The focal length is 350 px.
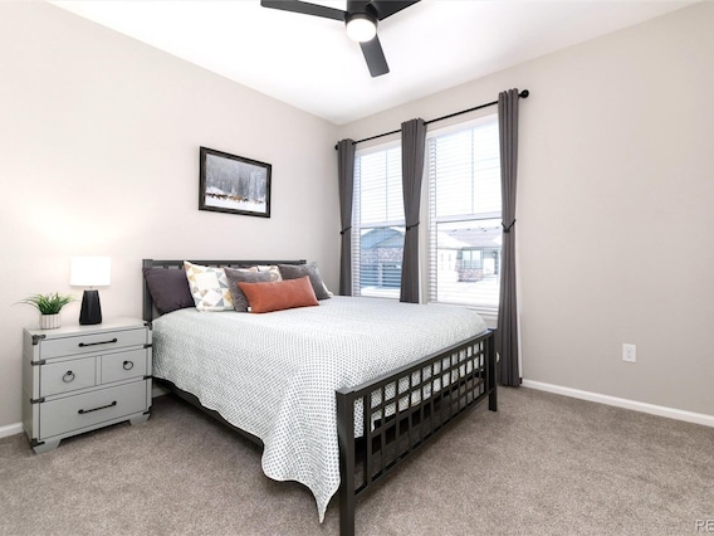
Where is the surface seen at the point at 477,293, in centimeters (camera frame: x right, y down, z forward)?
(119, 26, 337)

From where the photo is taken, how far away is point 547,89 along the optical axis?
2.89m

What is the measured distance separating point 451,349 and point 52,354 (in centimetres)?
231

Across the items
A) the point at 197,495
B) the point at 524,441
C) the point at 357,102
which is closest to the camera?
the point at 197,495

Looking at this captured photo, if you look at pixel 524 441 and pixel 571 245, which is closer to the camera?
pixel 524 441

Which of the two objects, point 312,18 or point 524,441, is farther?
point 312,18

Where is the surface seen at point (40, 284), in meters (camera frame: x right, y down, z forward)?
(-2.12, 0.12, 2.45)

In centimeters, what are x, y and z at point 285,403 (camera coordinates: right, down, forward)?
(-29, 56, 146)

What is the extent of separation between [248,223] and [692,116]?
372 cm

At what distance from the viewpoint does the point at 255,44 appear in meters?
2.88

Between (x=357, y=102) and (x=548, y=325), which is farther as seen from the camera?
(x=357, y=102)

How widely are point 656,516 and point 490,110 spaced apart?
3105mm

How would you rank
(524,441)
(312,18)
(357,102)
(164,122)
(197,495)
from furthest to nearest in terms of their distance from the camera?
(357,102) → (164,122) → (312,18) → (524,441) → (197,495)

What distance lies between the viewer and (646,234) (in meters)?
2.43

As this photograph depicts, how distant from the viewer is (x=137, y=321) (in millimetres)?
2543

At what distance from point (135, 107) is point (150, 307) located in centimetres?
160

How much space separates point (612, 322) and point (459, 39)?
2530mm

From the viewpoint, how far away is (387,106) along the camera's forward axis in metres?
3.96

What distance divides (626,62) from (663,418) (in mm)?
2619

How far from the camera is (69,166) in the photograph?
2559 mm

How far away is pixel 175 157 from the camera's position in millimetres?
3090

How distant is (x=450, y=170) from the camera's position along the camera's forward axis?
353 cm

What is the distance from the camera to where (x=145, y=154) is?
9.56 ft
